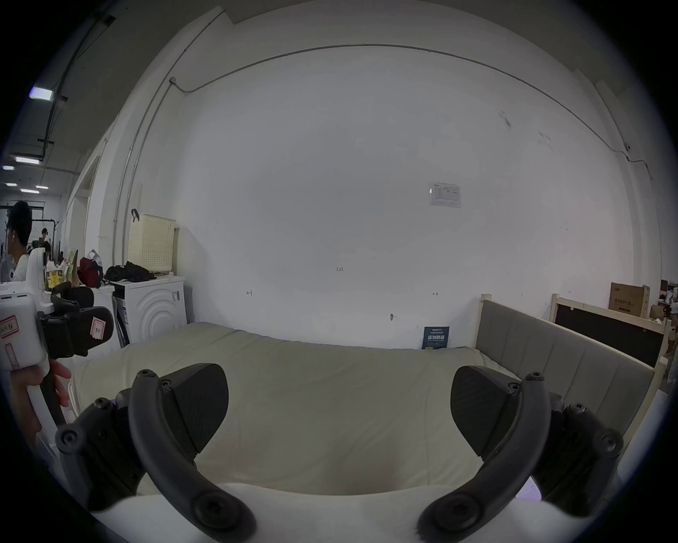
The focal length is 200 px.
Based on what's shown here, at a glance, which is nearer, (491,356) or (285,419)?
(285,419)

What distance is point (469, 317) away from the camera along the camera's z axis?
1120 millimetres

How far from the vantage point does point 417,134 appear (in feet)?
3.604

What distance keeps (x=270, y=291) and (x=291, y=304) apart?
176mm

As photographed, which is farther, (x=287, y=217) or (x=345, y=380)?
(x=287, y=217)

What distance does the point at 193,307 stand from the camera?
142.9 cm

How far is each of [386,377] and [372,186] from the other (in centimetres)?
106.7

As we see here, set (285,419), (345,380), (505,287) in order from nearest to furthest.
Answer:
(285,419)
(345,380)
(505,287)

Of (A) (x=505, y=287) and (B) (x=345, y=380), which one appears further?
(A) (x=505, y=287)

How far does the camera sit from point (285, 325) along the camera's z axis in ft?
4.262

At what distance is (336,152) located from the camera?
1189 mm

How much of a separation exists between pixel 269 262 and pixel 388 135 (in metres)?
1.189

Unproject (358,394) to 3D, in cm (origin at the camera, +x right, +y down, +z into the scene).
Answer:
(7.6, 47.0, 67.7)

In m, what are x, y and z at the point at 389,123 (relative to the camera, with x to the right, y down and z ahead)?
(0.349, -1.034, 1.119)

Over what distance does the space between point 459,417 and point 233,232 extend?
1551 mm

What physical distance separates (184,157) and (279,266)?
1595mm

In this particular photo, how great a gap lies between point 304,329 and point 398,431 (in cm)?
91.7

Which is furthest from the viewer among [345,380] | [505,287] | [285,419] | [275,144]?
[275,144]

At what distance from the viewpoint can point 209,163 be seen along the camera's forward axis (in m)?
1.335

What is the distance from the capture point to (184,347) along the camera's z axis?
0.850m

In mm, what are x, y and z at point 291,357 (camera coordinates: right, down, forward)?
(-248, 446, 964)

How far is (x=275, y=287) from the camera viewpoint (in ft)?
4.255

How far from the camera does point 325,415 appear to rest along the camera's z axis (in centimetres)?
55.3
